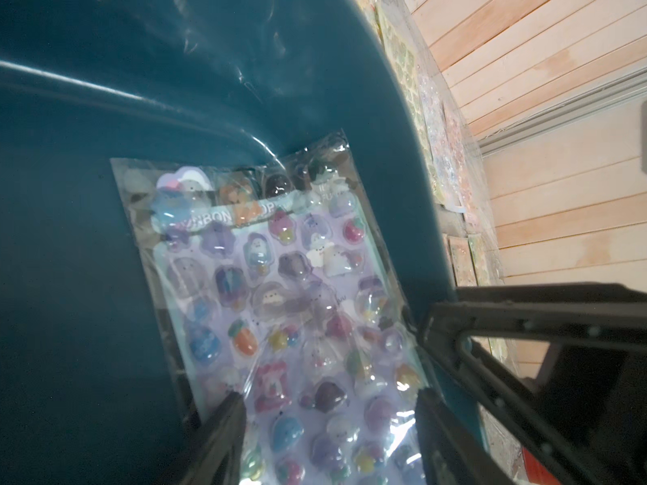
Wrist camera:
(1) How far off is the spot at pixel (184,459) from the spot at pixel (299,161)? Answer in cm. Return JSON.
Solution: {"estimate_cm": 11.2}
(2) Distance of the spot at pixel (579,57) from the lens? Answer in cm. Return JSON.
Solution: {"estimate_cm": 49.9}
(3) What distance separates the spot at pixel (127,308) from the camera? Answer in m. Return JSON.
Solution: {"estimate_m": 0.085}
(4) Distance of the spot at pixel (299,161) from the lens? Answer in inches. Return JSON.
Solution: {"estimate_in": 5.2}
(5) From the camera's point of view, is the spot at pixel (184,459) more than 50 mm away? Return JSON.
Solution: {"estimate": true}
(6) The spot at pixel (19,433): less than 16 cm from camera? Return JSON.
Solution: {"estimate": true}
